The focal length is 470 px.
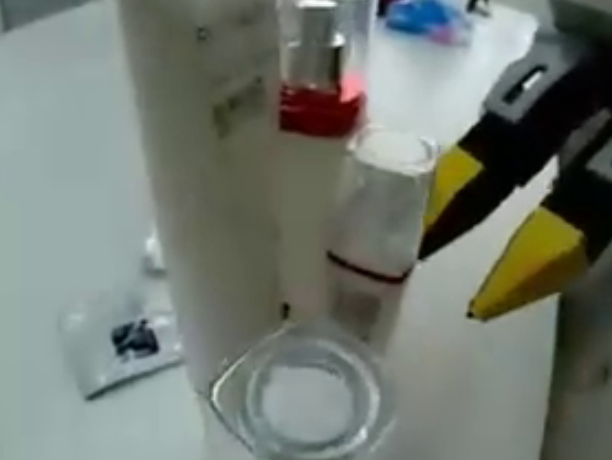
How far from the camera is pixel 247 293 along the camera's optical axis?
5.19 inches

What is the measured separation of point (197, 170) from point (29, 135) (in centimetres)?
41.1

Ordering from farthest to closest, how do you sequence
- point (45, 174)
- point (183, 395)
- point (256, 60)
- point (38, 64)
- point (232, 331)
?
1. point (38, 64)
2. point (45, 174)
3. point (183, 395)
4. point (232, 331)
5. point (256, 60)

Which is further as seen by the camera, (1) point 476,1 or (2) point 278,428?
(1) point 476,1

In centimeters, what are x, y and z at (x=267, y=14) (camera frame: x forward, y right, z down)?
(10.7, -0.8, -5.4)

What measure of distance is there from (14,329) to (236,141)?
19.8 centimetres

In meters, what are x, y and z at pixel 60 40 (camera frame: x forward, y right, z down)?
(0.749, -0.442, -0.387)

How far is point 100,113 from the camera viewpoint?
442 millimetres

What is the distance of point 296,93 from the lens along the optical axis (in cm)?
14.0

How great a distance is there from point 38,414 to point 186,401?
0.074 meters

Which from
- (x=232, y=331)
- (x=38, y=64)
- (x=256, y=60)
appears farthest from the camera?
(x=38, y=64)

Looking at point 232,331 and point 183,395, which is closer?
point 232,331

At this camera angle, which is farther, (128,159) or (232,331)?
(128,159)

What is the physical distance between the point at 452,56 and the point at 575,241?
64.9cm

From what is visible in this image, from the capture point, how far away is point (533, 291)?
0.146 m

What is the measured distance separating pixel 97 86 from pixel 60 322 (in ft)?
1.254

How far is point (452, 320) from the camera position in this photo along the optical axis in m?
0.246

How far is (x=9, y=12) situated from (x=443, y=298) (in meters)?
3.416

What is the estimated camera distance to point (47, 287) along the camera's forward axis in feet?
0.808

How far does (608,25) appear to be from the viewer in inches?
5.59

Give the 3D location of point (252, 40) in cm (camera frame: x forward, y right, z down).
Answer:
(10.3, -1.2, -4.5)

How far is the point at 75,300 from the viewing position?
0.239 metres

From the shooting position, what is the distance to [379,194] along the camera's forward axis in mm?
133
